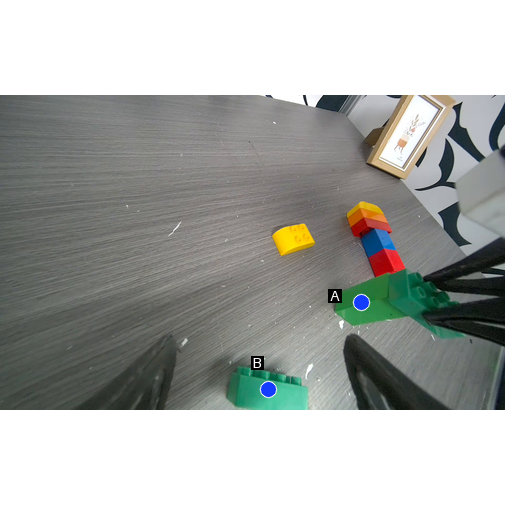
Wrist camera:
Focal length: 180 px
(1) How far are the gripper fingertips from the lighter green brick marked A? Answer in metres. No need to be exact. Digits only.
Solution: 0.16
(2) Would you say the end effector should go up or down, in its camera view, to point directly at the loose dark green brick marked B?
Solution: down
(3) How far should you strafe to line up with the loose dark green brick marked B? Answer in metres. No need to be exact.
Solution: right 0.01
